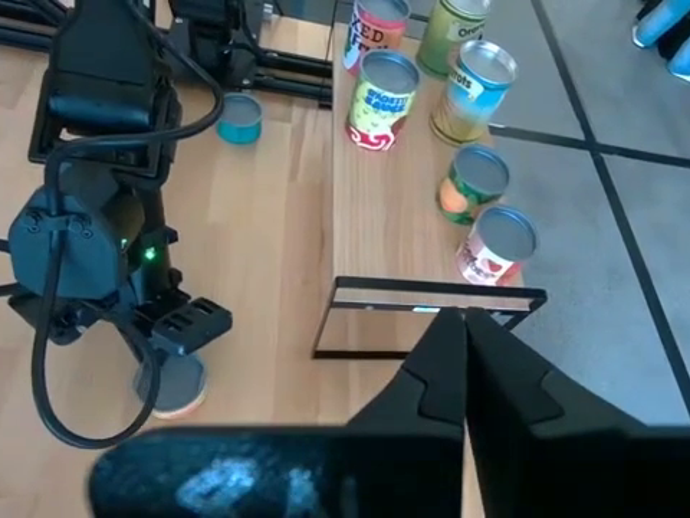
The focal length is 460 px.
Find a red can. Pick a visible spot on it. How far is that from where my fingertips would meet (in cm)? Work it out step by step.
Where the fingertips would meet: pixel (457, 334), depth ≈ 10.9 cm
Red can: pixel (383, 22), depth ≈ 51.7 cm
Forward = object depth − fingertip depth = 51.7 − 10.9 = 40.8 cm
Right of the fingertips ≈ -4.3 cm
Down from the fingertips ≈ -28.2 cm
Distance = √(forward² + right² + down²) = √(40.8² + (-4.3)² + (-28.2)²) = 49.8 cm
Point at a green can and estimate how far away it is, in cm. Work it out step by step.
Location: (472, 187)
Edges: (455, 222), (492, 149)
Apparent span = √((492 − 455)² + (222 − 149)²) = 82 px
Actual span ≈ 8.5 cm
Depth = focal length × actual span / apparent span = 460 × 8.5 / 82 = 47.7 cm
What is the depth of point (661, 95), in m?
2.861
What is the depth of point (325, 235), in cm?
61.2
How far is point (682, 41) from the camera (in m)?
3.018
